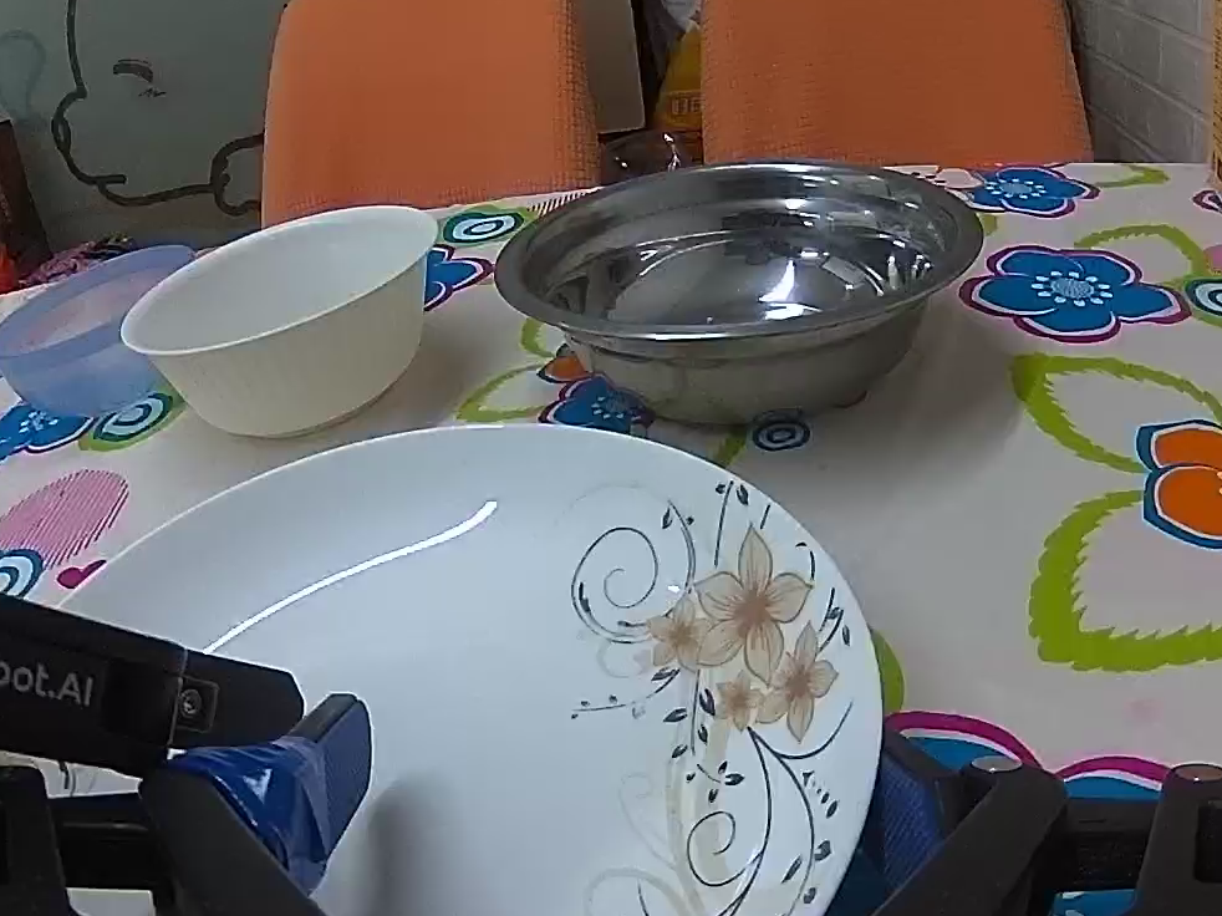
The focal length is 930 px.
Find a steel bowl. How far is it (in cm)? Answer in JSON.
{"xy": [733, 285], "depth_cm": 29.7}
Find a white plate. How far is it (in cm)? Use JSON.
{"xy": [456, 620], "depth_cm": 18.4}
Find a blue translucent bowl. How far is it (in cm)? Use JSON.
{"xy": [69, 349], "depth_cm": 29.9}
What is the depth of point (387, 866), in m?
0.144
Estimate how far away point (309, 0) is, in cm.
83.2
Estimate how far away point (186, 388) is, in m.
0.274
